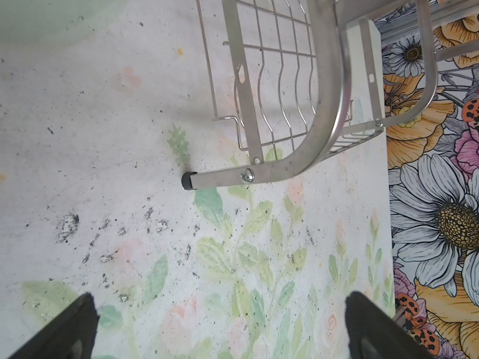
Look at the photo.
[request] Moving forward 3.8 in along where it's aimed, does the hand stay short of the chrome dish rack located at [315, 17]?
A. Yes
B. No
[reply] B
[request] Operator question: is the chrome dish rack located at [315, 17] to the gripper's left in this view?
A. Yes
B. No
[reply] B
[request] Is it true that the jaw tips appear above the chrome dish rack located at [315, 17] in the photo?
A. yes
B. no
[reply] B
